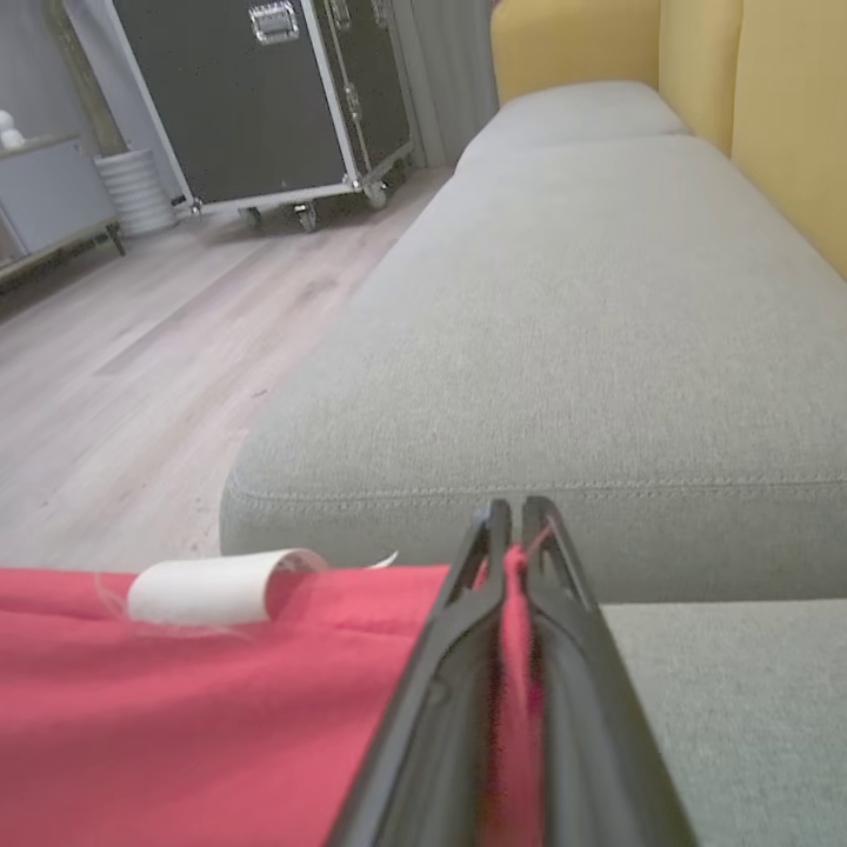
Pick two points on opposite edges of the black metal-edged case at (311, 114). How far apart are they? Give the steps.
True size ≈ 106.9 cm
Endpoints: (152, 114), (406, 114)
Size in the image = 406 − 152 = 254 px
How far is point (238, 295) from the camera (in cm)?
184.0
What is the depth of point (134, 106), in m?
2.79
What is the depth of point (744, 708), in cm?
20.9
